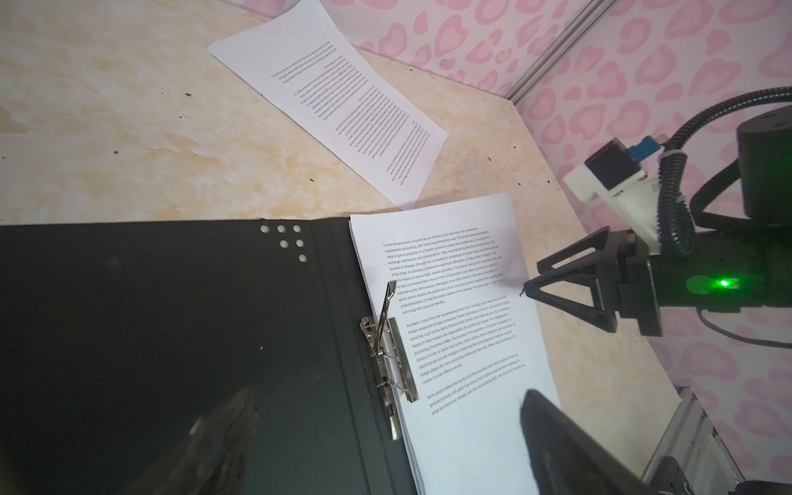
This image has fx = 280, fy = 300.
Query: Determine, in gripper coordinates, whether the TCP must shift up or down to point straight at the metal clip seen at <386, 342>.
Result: down
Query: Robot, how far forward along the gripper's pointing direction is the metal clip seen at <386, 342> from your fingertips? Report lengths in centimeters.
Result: 12.7 centimeters
